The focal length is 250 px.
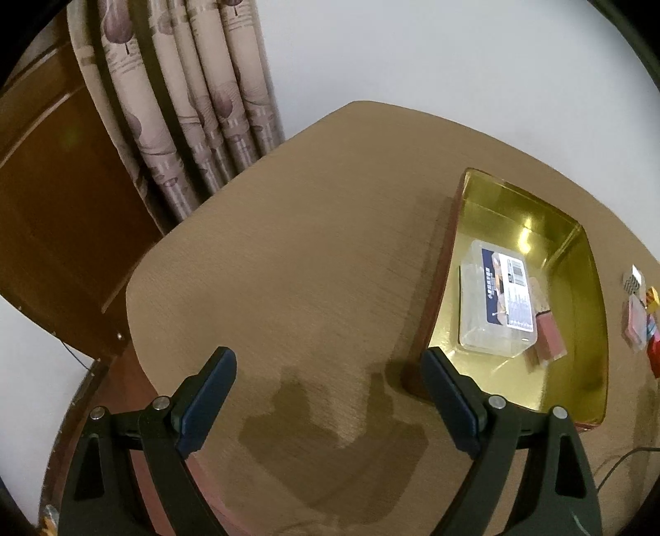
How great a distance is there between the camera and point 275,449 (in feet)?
0.505

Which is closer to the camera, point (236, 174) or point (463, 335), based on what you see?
point (463, 335)

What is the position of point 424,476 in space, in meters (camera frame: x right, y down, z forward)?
(0.066, 0.140, 0.134)

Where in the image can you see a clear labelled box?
[495, 305]

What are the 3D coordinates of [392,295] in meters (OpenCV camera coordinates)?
(0.052, 0.012, 0.218)

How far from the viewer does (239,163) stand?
70.6 centimetres

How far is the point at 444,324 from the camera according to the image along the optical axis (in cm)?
19.4

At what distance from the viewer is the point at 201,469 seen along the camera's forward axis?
142 millimetres

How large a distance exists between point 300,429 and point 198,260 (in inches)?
8.20

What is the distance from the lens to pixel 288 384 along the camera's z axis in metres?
0.182

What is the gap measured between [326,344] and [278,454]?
0.317ft

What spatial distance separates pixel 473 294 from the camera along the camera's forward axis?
16.6 cm

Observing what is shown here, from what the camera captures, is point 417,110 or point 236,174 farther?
point 236,174

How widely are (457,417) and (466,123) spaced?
0.579 metres

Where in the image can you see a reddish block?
[548,336]

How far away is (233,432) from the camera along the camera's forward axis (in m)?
0.161

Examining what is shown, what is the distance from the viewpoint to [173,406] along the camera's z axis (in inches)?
2.54

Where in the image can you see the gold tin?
(585,288)

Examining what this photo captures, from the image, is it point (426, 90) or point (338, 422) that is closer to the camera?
point (338, 422)

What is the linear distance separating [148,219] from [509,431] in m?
0.761
